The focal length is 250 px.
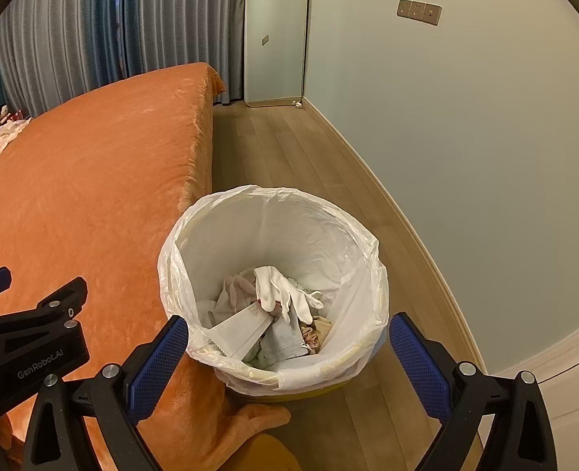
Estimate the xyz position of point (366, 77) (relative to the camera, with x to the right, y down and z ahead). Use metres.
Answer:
(0.394, -0.817, 1.056)

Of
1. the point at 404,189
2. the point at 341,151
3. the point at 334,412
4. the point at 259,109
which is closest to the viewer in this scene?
the point at 334,412

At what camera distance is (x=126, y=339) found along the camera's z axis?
0.740ft

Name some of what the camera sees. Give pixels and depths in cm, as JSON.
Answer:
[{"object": "white glove", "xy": [275, 287], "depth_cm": 35.9}]

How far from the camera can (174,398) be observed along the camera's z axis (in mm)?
195

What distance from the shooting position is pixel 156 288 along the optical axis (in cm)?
27.5

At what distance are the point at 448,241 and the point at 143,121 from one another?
109.6 cm

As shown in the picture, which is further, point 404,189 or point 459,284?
point 404,189

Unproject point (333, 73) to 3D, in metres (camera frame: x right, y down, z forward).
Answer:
(0.283, -1.039, 1.343)

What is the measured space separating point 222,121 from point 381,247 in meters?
1.364

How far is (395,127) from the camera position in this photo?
964 millimetres

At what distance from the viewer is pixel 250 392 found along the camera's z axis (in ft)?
0.667

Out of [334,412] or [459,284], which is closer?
[334,412]

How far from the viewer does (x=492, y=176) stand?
0.561m

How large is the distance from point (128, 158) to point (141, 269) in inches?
12.72

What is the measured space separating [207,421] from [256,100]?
215.8cm

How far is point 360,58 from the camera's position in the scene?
1043mm

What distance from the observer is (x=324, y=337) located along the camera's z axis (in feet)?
1.152
